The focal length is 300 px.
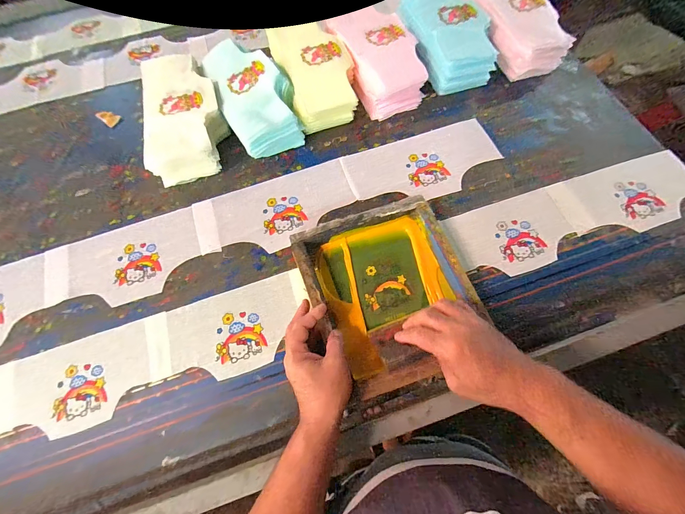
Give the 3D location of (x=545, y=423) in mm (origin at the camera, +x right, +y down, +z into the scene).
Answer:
(212, 174, 315)

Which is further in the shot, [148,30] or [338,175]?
[148,30]

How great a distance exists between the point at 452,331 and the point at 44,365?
620 millimetres

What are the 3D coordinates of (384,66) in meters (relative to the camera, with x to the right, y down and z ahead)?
(0.088, -0.396, 0.627)

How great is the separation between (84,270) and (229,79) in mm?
461

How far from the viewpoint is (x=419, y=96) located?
0.657m

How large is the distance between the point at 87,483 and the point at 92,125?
2.267 feet

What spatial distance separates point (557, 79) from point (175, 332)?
3.135 ft

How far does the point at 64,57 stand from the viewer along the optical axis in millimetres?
754

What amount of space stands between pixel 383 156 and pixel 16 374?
2.379ft

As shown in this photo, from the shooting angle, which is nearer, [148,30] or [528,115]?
[528,115]

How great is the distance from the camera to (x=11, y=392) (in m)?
0.472

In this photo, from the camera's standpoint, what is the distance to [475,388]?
1.113 ft

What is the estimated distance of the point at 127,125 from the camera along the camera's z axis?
665 millimetres

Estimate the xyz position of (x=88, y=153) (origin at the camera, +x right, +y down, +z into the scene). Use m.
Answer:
(-0.542, -0.221, 0.644)

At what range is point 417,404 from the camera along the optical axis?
451 millimetres

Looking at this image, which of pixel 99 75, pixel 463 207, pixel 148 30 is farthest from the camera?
pixel 148 30

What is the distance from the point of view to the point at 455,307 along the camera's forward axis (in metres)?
0.394

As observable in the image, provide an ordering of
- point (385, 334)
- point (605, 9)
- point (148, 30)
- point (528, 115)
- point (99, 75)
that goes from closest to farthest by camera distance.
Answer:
point (385, 334) < point (528, 115) < point (99, 75) < point (148, 30) < point (605, 9)

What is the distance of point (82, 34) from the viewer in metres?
0.781

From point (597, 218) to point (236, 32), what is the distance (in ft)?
3.019

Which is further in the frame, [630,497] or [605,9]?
[605,9]

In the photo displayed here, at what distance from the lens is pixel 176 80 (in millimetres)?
622
